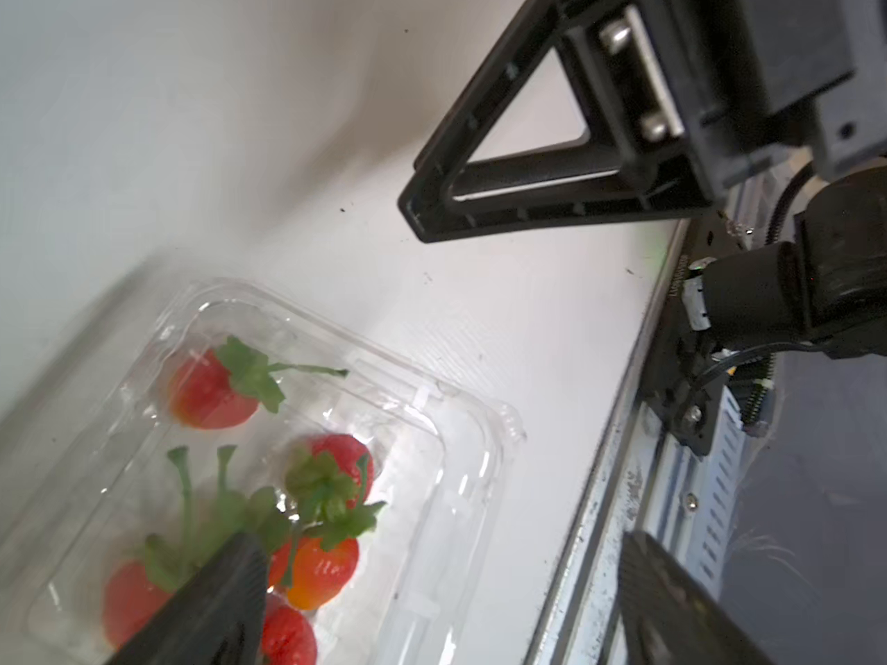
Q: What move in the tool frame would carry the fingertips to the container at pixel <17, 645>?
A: 4.3in to the left, 1.6in down, 0.2in forward
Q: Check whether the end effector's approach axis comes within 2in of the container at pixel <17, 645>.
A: no
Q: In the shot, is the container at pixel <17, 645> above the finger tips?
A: no
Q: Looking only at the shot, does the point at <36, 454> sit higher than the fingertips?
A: yes
